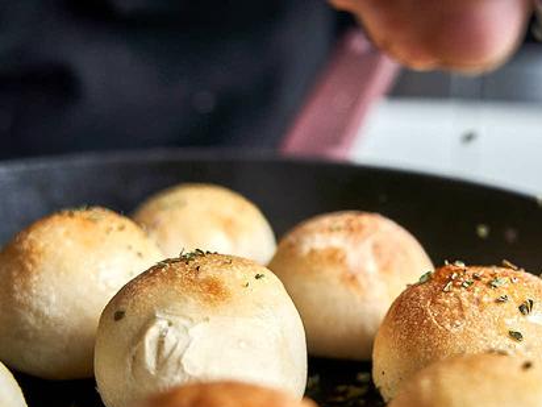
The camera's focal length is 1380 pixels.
Query: What is the depth value of the skillet handle at pixel (341,100) in centimeters?
Result: 56.1 cm
